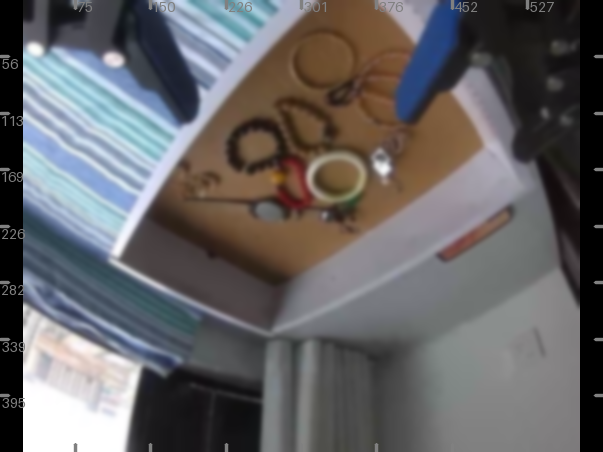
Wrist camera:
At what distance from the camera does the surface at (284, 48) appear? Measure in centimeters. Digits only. 26.5
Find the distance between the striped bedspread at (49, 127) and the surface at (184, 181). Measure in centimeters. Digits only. 24.3
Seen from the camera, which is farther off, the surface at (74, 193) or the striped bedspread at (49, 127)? surface at (74, 193)
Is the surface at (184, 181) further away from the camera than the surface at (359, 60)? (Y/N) Y.
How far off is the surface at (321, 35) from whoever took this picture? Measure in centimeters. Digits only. 25.1
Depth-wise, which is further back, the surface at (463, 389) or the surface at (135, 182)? surface at (463, 389)
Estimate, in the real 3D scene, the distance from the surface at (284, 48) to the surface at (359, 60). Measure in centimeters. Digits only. 7.9
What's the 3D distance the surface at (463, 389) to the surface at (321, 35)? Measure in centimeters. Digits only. 86.0
